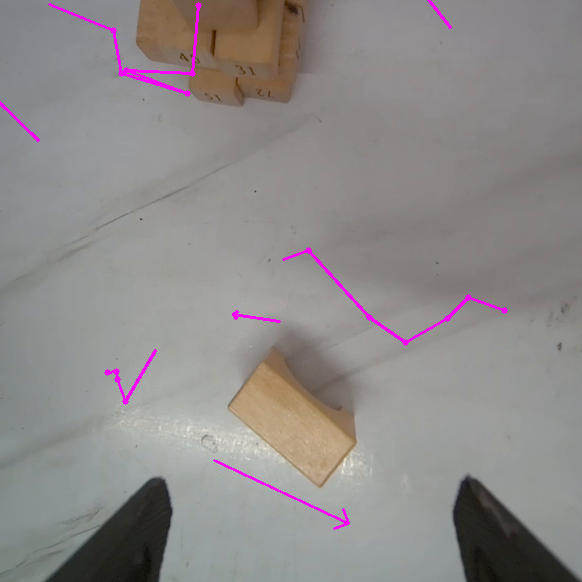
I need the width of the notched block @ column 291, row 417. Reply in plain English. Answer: 3.2 cm, roughly.
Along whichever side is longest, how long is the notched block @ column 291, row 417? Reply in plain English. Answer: About 5.9 cm, I think.
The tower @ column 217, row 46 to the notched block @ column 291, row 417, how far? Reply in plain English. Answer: Roughly 15.6 cm in a straight line.
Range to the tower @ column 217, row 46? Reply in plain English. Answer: Looks like 14.9 cm.
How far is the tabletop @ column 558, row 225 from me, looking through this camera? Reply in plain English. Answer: Its depth is about 18.4 cm.
